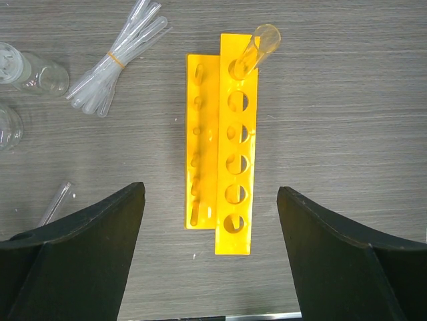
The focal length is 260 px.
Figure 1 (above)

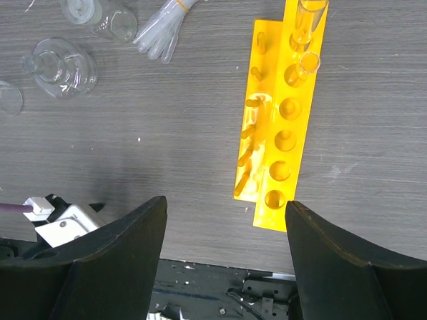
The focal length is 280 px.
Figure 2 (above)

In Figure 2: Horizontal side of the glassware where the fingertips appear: right
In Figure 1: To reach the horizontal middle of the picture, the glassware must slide right.
